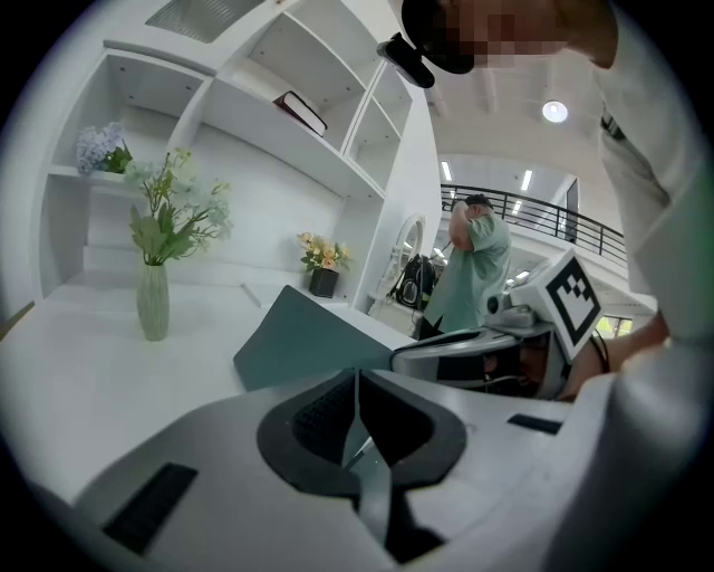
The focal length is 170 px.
Could you estimate how far pixel (396, 172) is from the camera?
=> 112 cm
What depth does the camera see pixel (363, 223) at?
=> 76 cm
Is the distance from the camera to pixel (396, 202) greater than the distance to pixel (444, 188)?
=> nope
From where the camera stands, is pixel (426, 180) or pixel (267, 192) closer?
=> pixel (267, 192)
What's the depth to pixel (418, 268)?
=> 117 cm
Judging from the image, how far is pixel (267, 192) from pixel (396, 202)?
=> 102 cm
